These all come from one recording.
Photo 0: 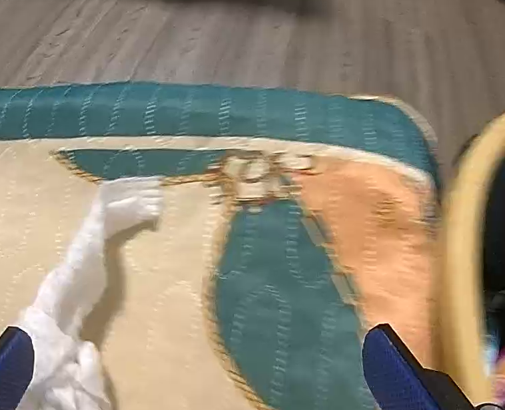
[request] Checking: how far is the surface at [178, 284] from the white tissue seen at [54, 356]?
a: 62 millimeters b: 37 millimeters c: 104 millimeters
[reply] a
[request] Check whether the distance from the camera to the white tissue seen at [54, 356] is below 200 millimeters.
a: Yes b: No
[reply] a
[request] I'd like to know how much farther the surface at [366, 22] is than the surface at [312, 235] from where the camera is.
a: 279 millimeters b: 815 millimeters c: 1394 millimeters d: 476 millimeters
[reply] d
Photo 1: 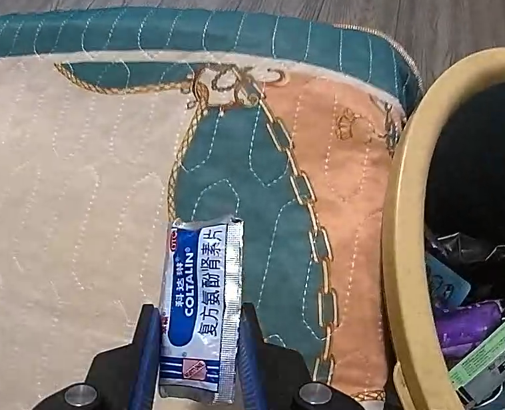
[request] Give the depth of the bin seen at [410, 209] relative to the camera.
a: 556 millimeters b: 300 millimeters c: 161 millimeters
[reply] c
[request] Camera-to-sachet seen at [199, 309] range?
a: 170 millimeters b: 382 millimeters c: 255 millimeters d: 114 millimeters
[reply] d
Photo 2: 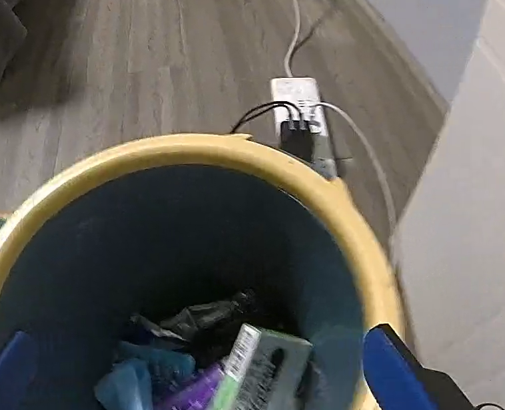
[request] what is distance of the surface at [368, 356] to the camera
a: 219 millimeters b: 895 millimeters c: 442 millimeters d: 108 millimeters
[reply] d
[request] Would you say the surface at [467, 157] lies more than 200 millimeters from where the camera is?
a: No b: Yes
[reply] b
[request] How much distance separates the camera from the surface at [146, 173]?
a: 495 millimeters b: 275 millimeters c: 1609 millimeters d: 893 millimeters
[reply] b
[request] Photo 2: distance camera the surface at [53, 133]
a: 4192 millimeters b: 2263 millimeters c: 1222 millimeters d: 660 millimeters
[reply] d
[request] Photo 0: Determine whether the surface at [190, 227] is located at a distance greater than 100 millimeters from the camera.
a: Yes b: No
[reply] a
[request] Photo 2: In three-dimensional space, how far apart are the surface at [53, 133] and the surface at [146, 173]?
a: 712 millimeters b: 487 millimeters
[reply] b
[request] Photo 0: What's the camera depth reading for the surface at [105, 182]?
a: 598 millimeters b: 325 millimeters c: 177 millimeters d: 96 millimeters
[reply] c
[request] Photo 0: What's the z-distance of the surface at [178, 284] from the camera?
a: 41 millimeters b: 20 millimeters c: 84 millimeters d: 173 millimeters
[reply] d
